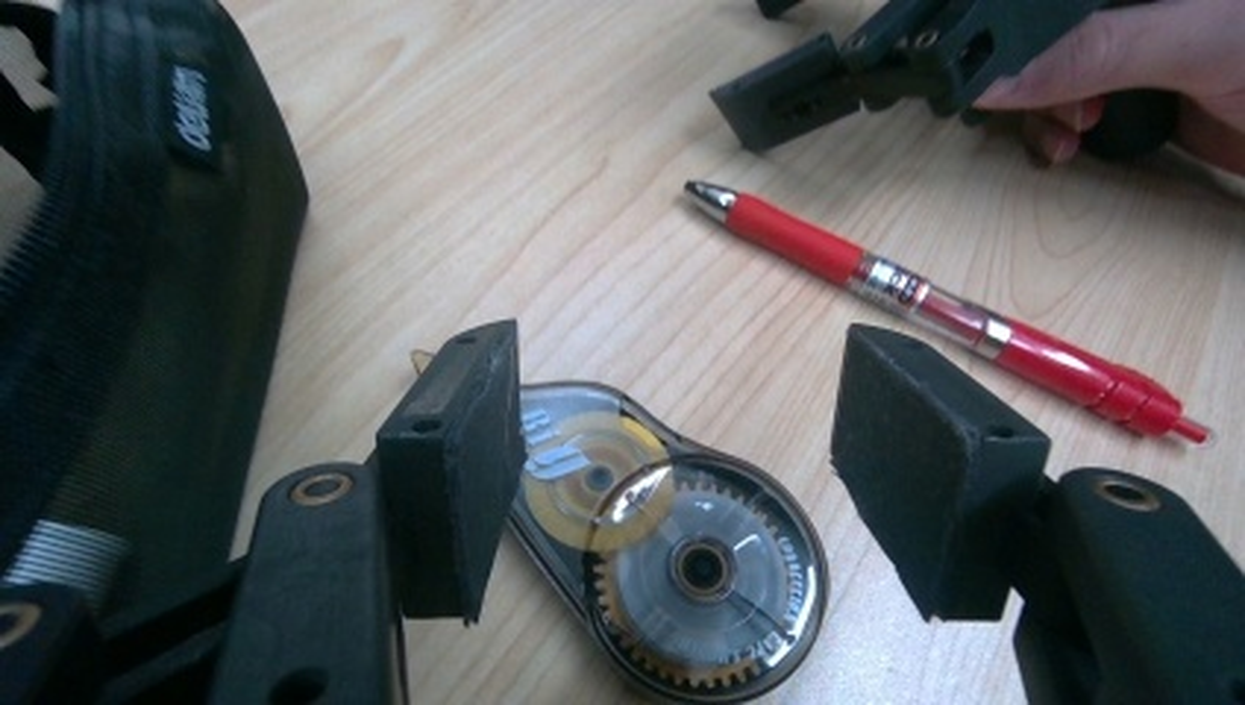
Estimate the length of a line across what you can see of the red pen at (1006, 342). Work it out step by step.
Real span: about 14.5 cm
Opposite edges: (694, 198), (1211, 437)
Apparent span = sqrt((1211 - 694)^2 + (437 - 198)^2) = 570 px
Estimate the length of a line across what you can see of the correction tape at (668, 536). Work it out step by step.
Real span: about 4.4 cm
Opposite edges: (599, 641), (705, 449)
Apparent span = sqrt((705 - 599)^2 + (641 - 449)^2) = 219 px
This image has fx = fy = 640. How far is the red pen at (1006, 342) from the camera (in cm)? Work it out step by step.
Depth = focal length * real span / apparent span = 640 * 14.5 / 570 = 16.3 cm
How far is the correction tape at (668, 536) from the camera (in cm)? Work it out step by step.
Depth = focal length * real span / apparent span = 640 * 4.4 / 219 = 12.9 cm
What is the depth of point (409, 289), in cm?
17.0
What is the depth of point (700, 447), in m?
0.137
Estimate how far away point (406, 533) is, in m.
0.074
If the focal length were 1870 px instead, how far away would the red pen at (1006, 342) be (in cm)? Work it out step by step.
Depth = focal length * real span / apparent span = 1870 * 14.5 / 570 = 47.6 cm
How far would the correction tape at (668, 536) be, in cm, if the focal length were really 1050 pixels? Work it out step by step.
Depth = focal length * real span / apparent span = 1050 * 4.4 / 219 = 21.1 cm
